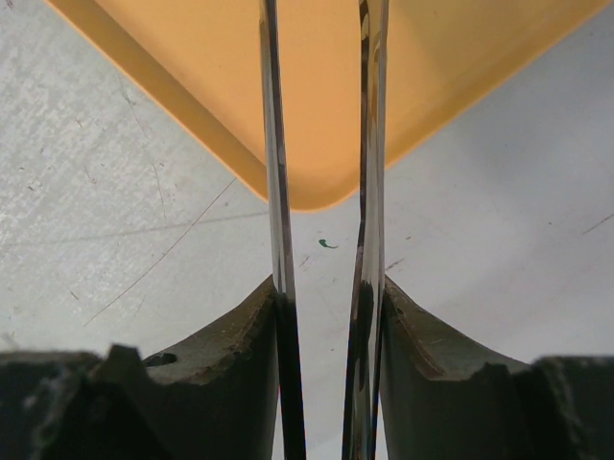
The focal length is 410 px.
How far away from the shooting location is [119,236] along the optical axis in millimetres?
242

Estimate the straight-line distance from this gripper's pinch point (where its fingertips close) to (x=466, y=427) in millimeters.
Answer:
99

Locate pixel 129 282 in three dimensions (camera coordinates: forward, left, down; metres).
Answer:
(0.262, 0.110, 0.033)

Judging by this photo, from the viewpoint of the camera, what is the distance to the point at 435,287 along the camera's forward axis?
280 millimetres

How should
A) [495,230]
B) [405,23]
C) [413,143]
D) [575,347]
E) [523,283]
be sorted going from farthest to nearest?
[575,347], [523,283], [495,230], [413,143], [405,23]

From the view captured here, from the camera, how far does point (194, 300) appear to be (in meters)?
0.273

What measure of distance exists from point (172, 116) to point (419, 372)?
0.165 metres

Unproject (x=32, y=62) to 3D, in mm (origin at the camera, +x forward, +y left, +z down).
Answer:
(189, 122, -75)

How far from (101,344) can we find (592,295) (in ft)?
1.169

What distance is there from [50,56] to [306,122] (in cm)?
11.8

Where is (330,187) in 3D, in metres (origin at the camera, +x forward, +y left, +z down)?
(0.227, -0.013, -0.023)

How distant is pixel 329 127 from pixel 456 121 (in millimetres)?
68

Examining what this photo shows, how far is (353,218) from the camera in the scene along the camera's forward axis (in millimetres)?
244

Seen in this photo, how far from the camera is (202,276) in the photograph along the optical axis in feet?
0.863

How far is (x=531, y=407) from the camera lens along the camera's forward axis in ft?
0.117

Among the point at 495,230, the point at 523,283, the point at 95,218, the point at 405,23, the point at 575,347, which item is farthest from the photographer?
the point at 575,347

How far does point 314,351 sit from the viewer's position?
0.309 metres

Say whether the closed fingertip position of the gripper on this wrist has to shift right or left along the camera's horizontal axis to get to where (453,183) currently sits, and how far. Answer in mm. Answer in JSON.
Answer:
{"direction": "right", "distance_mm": 78}

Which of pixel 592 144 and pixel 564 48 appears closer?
pixel 564 48

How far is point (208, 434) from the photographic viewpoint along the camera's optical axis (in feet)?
0.201

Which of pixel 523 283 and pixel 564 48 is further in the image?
pixel 523 283

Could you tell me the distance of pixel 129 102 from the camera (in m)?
0.201

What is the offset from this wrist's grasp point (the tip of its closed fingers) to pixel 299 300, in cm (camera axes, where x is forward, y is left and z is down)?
(13.0, 1.2, 2.9)

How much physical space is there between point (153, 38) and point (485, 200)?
19.6cm

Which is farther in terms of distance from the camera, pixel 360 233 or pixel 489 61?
pixel 360 233

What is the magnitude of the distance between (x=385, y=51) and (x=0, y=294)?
0.872 ft

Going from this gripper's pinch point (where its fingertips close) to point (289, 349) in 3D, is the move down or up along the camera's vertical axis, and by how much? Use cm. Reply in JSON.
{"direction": "down", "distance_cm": 1.8}
